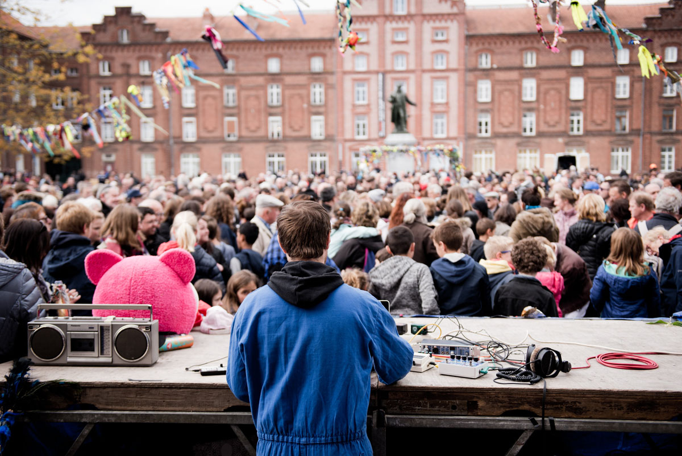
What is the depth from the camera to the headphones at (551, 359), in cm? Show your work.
Edge pixels: (525, 357), (571, 369)
Actual size across the line of sight ≈ 24.8 cm
Size in pixels = √((571 − 525)² + (369 − 357)²) = 48 px
Focal length ≈ 560 px
Distance from the camera = focal length × actual size ÷ size in pixels = 560 × 24.8 ÷ 48 = 289.3 cm
